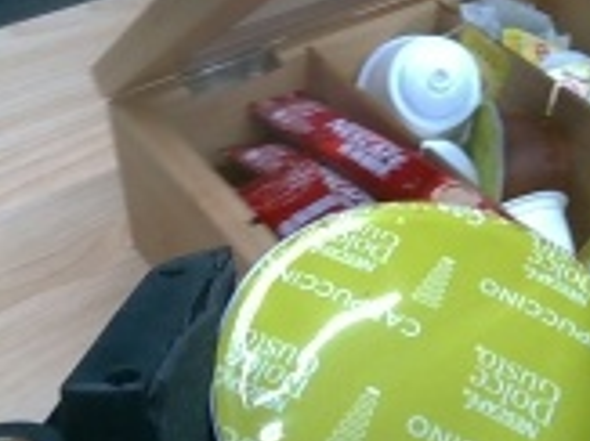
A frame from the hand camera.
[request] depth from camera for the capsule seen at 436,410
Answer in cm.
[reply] 7.4 centimeters
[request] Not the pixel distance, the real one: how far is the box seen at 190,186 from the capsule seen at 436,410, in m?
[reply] 0.189 meters
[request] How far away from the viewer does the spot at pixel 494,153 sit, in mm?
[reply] 287 millimeters
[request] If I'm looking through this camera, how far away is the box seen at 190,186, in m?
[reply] 0.255 meters
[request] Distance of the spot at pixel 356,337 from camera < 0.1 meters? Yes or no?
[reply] yes
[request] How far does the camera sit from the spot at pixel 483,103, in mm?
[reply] 306 millimeters
